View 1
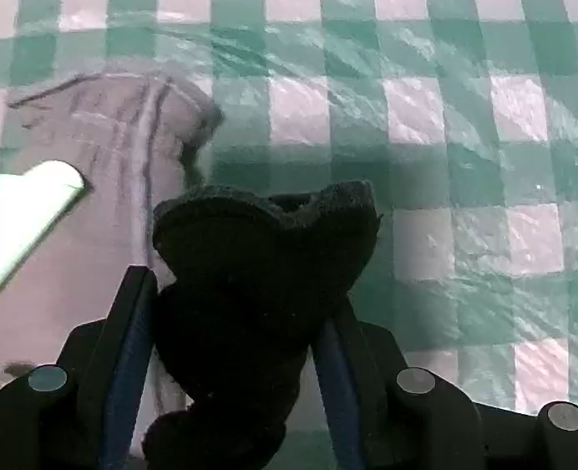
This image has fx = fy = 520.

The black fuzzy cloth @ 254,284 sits 0.107 m from the camera.
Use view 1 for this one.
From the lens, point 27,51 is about 0.257 m away.
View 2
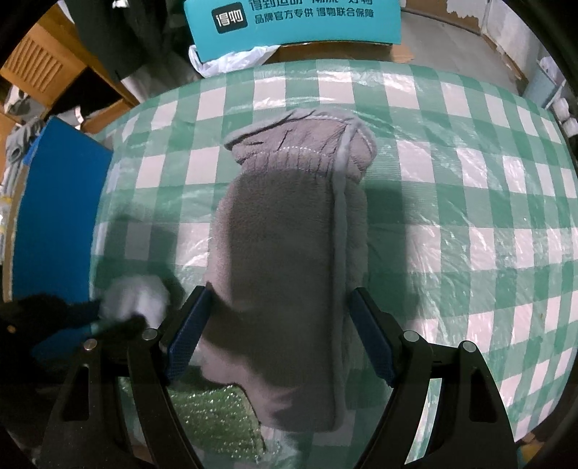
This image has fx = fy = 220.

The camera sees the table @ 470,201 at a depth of 0.131 m.
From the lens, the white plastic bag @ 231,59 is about 0.284 m away.
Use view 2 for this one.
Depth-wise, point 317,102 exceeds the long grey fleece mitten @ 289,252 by 0.054 m.
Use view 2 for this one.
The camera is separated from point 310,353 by 0.108 m.
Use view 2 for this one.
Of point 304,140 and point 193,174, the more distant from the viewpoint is point 193,174.
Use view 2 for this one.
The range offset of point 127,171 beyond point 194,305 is 0.096 m.
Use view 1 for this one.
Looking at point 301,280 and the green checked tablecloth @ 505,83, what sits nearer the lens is point 301,280.
